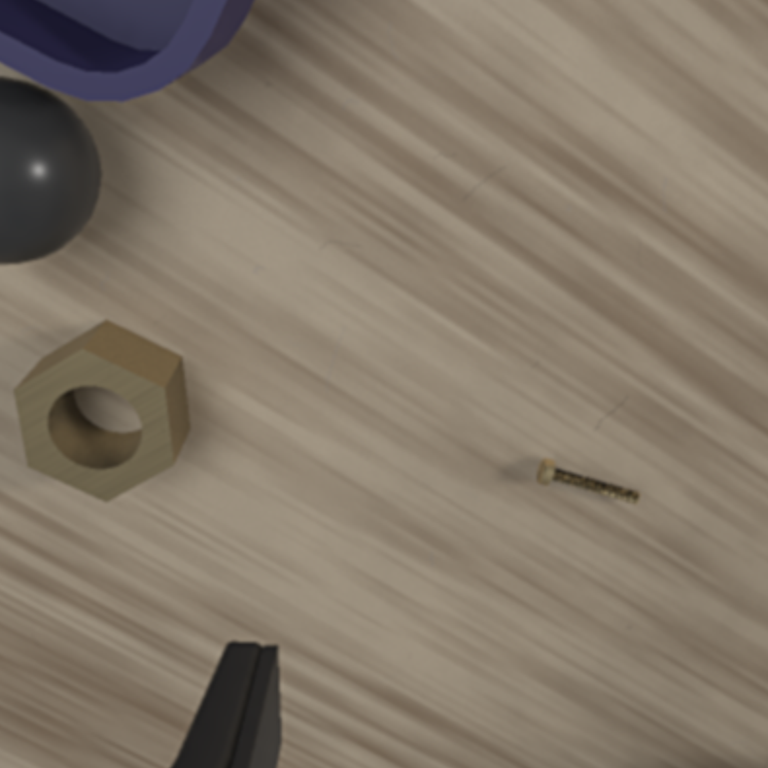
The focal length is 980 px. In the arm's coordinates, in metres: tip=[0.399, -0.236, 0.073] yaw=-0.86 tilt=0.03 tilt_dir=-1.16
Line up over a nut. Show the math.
Nut: at (94, 446)
Where the gripper would land: (495, 357)
Error right in the picture ~ -0.108 m
Error up in the picture ~ -0.024 m
Picture right, in the arm's axes = (cos(yaw), sin(yaw)) = (cos(-0.86), sin(-0.86)) = (0.652, -0.758)
Picture up, in the arm's axes = (-sin(yaw), cos(yaw)) = (0.758, 0.652)
Move = error right * picture right + error up * picture up = -0.108 * (0.652, -0.758) + (-0.024) * (0.758, 0.652) = (-0.089, 0.066) m
New position = tip + move = (0.399, -0.236) + (-0.089, 0.066) = (0.310, -0.170) m
Distance to move = sqrt((-0.089)**2 + 0.066**2) = 0.111 m
Lined up already (within 0.02 m)? 0.111 >= 0.02, so no
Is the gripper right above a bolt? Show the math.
Bolt: at (586, 483)
Where the gripper would land: (495, 357)
Error right in the picture ~ 0.027 m
Error up in the picture ~ -0.036 m
Picture right, in the arm's axes = (cos(yaw), sin(yaw)) = (cos(-0.86), sin(-0.86)) = (0.652, -0.758)
Picture up, in the arm's axes = (-sin(yaw), cos(yaw)) = (0.758, 0.652)
Move = error right * picture right + error up * picture up = 0.027 * (0.652, -0.758) + (-0.036) * (0.758, 0.652) = (-0.010, -0.044) m
New position = tip + move = (0.399, -0.236) + (-0.010, -0.044) = (0.389, -0.280) m
Distance to move = sqrt((-0.010)**2 + (-0.044)**2) = 0.045 m
Lined up (within 0.02 m)? 0.045 >= 0.02, so no
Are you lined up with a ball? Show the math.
Ball: at (0, 170)
Where the gripper would land: (495, 357)
Error right in the picture ~ -0.109 m
Error up in the picture ~ 0.058 m
Picture right, in the arm's axes = (cos(yaw), sin(yaw)) = (cos(-0.86), sin(-0.86)) = (0.652, -0.758)
Picture up, in the arm's axes = (-sin(yaw), cos(yaw)) = (0.758, 0.652)
Move = error right * picture right + error up * picture up = -0.109 * (0.652, -0.758) + 0.058 * (0.758, 0.652) = (-0.027, 0.120) m
New position = tip + move = (0.399, -0.236) + (-0.027, 0.120) = (0.372, -0.116) m
Distance to move = sqrt((-0.027)**2 + 0.120**2) = 0.123 m
Lined up (within 0.02 m)? 0.123 >= 0.02, so no
